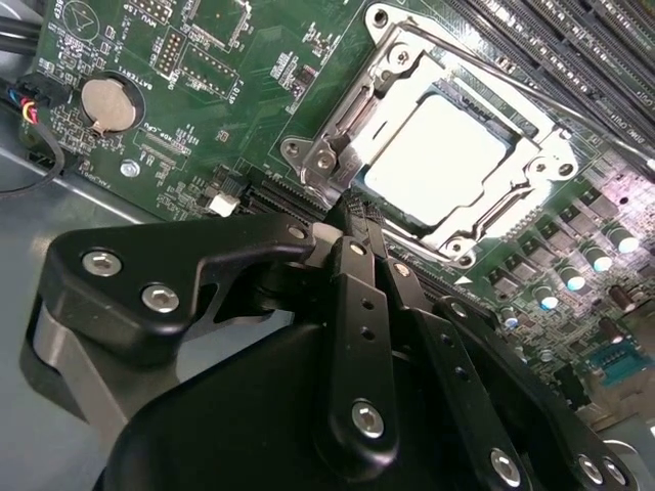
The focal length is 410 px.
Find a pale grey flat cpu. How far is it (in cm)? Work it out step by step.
Pixel: (435, 158)
Edges: (401, 210), (474, 118)
Size in the image = sqrt((474 - 401)^2 + (210 - 118)^2) = 117 px
Physical size ≈ 4.3 cm
Depth = focal length * physical size / size in the image = 410 * 4.3 / 117 = 15.1 cm
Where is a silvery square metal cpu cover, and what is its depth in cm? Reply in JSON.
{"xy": [384, 97], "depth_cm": 14.3}
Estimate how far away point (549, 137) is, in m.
0.152
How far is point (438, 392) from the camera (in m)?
0.078
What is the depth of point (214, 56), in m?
0.144
